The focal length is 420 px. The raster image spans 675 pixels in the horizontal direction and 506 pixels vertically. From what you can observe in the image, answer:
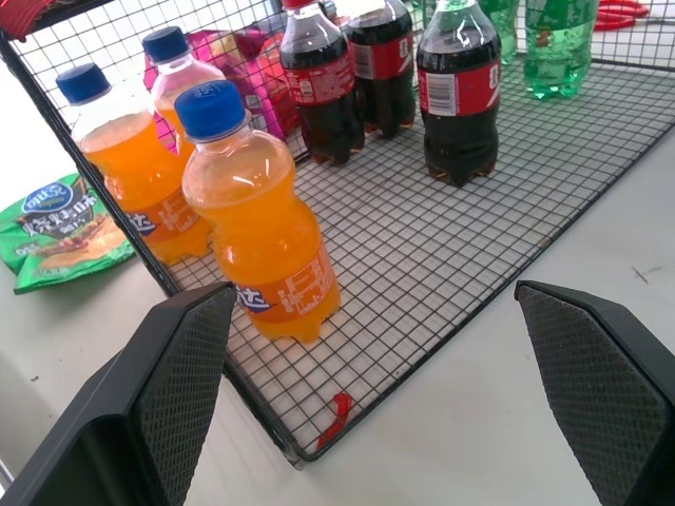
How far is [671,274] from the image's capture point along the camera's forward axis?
9.48 inches

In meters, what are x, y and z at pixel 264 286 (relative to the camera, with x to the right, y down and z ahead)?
(-0.039, 0.016, 0.224)

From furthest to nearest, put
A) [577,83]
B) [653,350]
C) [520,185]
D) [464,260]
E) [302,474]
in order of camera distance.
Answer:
[577,83]
[520,185]
[464,260]
[302,474]
[653,350]

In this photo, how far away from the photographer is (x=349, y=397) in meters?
0.232

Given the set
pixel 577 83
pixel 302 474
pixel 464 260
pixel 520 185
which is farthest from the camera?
pixel 577 83

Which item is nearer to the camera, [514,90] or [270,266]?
[270,266]

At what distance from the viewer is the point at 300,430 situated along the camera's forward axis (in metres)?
0.227

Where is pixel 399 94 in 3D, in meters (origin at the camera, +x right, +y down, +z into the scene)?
(0.060, -0.156, 0.396)

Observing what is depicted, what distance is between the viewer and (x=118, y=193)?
0.984 feet

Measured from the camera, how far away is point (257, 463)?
218 millimetres

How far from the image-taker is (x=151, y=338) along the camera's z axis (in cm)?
7.1

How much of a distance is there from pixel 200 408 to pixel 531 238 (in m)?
0.266

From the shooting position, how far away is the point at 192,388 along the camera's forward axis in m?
0.076

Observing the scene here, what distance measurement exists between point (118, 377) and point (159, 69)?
0.955ft

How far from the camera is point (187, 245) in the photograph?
0.345m

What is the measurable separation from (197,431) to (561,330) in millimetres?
75

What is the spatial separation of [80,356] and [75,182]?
25.0 cm

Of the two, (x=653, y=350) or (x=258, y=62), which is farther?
(x=258, y=62)

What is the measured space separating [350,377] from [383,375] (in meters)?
0.019

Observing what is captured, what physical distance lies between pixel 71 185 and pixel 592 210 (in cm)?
51.4

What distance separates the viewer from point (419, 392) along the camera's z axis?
224 millimetres

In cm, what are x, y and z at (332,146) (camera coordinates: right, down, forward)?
(-0.3, -10.4, 38.8)

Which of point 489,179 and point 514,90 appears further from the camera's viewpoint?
point 514,90
